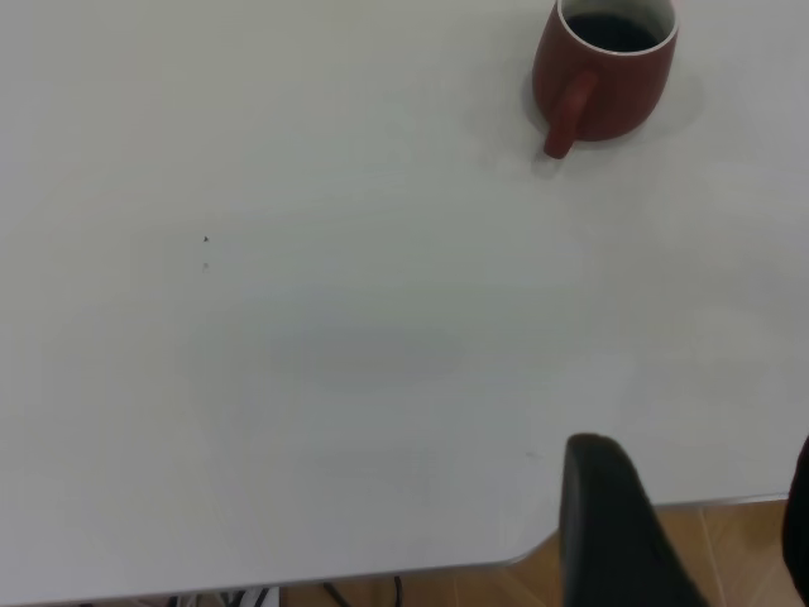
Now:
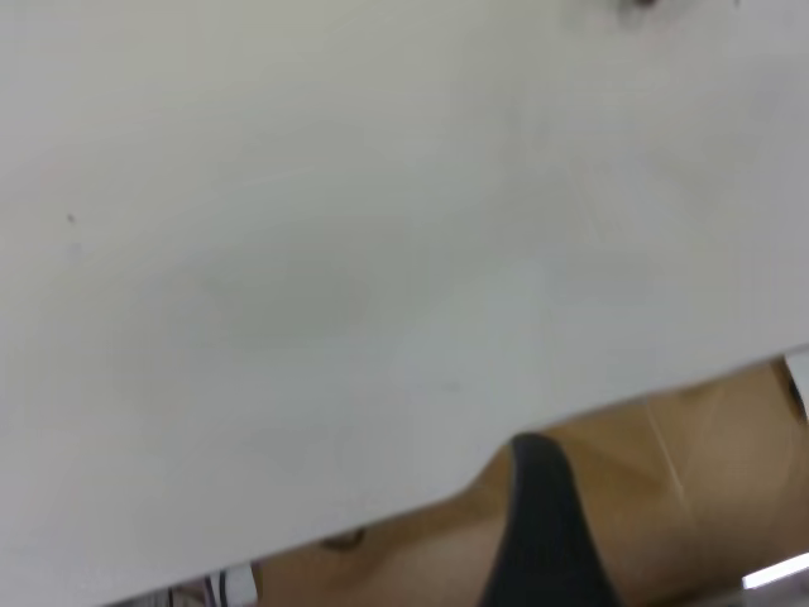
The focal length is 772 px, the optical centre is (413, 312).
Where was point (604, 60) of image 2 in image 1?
[722, 169]
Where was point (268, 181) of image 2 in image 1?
[385, 228]
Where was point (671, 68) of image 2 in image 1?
[788, 188]
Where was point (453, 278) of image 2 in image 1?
[543, 346]
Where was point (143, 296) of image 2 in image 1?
[253, 311]
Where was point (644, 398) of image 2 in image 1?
[718, 499]
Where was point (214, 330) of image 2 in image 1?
[310, 353]
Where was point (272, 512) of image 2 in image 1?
[331, 535]
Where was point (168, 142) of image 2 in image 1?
[303, 179]
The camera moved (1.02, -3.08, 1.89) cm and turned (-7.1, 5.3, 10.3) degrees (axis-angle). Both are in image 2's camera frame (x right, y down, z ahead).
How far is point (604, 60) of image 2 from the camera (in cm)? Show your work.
Same point in image 1: (722, 169)
Lens distortion: small
Corrected for the turn = (722, 169) rotated by (7.1, -5.3, -10.3) degrees = (613, 26)
Parallax in y = 26 - 60 = -34 px
Pixels from centre = 26 - 312 = -286 px
Depth = (focal length * move down - pixels from centre * move ahead) / parallax = (772 * (-3.08) - (-286) * 1.89) / (-34) = (-2377.76 - (-540.54)) / (-34) = -1837.22 / (-34) = 54.0 cm
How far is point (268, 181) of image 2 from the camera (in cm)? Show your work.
Same point in image 1: (385, 228)
Lens distortion: small
Corrected for the turn = (385, 228) rotated by (7.1, -5.3, -10.3) degrees = (288, 142)
Parallax in y = 142 - 181 = -39 px
Pixels from centre = 142 - 312 = -170 px
Depth = (focal length * move down - pixels from centre * move ahead) / parallax = (772 * (-3.08) - (-170) * 1.89) / (-39) = (-2377.76 - (-321.3)) / (-39) = -2056.46 / (-39) = 52.7 cm
